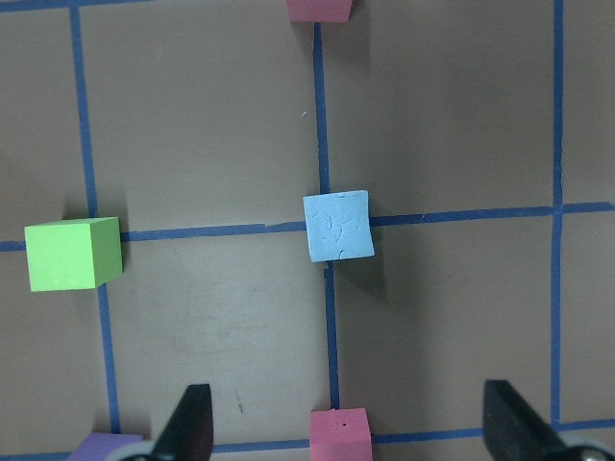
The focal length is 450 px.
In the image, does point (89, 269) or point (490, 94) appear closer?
point (89, 269)

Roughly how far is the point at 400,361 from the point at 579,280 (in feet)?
0.680

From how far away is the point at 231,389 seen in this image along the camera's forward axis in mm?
481

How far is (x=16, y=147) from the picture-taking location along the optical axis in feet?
1.488

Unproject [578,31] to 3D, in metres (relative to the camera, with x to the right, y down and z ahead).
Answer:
(0.267, -0.201, 0.442)

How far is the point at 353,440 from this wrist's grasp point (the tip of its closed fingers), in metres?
0.306

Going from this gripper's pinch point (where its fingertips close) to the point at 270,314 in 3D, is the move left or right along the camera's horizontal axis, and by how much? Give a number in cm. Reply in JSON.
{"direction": "left", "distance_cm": 5.4}

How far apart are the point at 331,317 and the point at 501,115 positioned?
0.271m

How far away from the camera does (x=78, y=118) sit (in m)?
0.451

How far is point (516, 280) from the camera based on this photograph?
1.538 ft

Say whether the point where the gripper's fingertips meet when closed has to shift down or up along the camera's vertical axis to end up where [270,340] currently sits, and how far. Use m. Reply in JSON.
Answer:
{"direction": "down", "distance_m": 0.058}

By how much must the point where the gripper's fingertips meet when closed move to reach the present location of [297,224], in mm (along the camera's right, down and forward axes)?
(-26, -66, 302)

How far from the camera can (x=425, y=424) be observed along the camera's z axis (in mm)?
486

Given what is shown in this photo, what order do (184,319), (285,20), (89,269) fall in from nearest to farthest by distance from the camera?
(89,269) < (285,20) < (184,319)

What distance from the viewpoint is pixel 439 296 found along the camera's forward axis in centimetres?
47.1

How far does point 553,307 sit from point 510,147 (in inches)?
6.94

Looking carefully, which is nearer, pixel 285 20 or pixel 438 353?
pixel 285 20

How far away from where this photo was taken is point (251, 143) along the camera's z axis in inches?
17.86

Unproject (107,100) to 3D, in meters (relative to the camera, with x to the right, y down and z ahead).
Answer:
(-0.204, -0.133, 0.449)

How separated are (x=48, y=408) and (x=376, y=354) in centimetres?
36.1

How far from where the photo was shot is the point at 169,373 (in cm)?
48.0

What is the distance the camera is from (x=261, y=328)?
0.475 meters

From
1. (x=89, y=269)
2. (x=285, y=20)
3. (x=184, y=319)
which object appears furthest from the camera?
(x=184, y=319)

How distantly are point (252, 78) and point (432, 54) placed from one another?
0.182m

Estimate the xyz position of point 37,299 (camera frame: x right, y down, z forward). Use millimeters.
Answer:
(-288, 71, 471)
